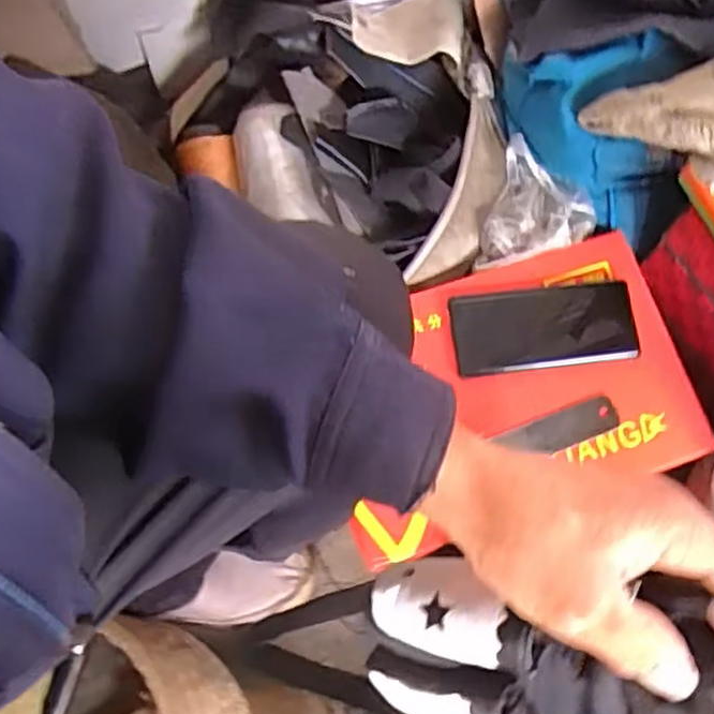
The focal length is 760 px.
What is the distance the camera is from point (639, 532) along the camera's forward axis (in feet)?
0.896

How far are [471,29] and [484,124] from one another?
3.87 inches

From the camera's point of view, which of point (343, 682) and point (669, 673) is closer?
point (669, 673)

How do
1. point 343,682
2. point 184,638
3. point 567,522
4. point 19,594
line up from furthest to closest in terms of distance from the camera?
point 343,682 > point 184,638 > point 567,522 > point 19,594

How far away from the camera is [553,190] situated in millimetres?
677

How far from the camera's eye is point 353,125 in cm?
67.9

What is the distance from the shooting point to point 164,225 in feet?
1.069

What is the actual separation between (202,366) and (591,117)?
17.92 inches

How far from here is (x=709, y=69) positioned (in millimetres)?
568

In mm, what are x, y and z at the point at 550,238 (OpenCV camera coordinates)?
(169, -103, 659)

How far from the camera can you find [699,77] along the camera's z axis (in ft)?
1.856

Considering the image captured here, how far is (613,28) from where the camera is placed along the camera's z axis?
0.608 meters

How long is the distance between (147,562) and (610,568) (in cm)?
23.4

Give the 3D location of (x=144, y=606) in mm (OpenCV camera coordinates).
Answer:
(-171, 201, 616)

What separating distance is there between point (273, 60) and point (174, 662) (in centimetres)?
50.9

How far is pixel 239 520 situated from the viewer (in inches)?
15.91

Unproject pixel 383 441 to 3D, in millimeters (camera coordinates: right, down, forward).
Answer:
(10, 33, 293)

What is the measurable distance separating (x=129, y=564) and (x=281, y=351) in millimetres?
173

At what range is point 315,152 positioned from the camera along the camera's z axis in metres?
0.670

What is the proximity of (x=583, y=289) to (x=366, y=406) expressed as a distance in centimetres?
41.5

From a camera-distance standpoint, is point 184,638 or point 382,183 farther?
point 382,183

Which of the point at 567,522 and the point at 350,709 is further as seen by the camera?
the point at 350,709

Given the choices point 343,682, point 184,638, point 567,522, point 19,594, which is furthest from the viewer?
point 343,682
